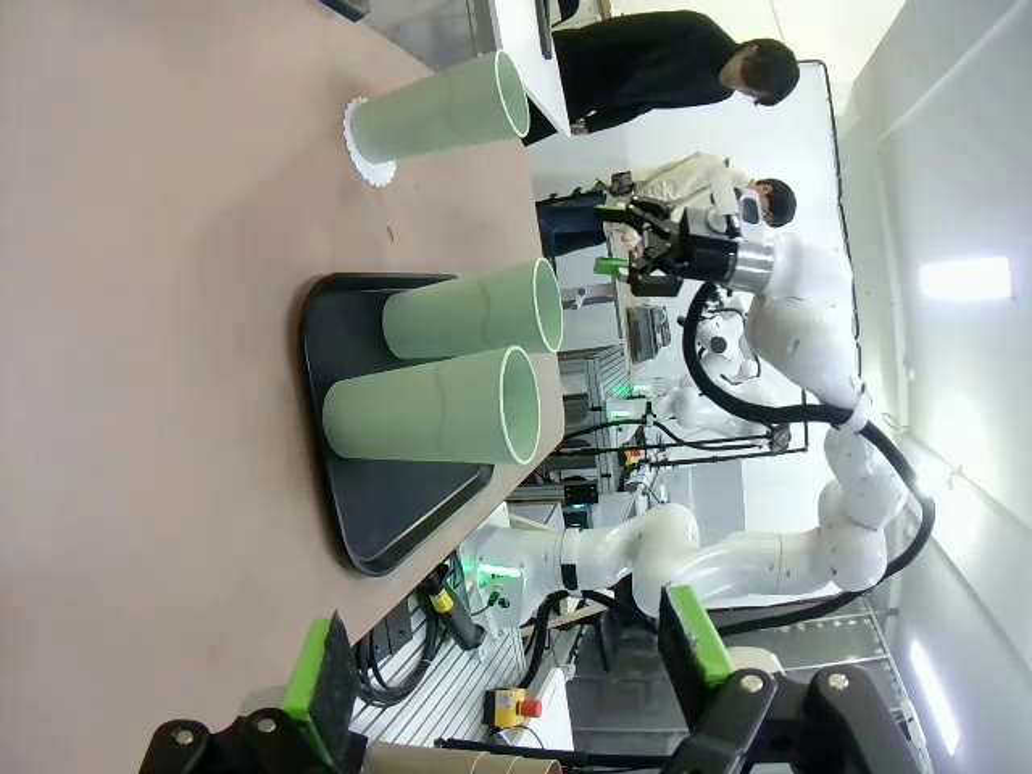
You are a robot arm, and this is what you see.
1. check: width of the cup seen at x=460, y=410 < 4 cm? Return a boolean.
false
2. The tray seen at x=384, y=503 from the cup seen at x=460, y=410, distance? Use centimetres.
About 19.9 cm.
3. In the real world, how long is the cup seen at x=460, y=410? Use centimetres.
Looks like 16.6 cm.
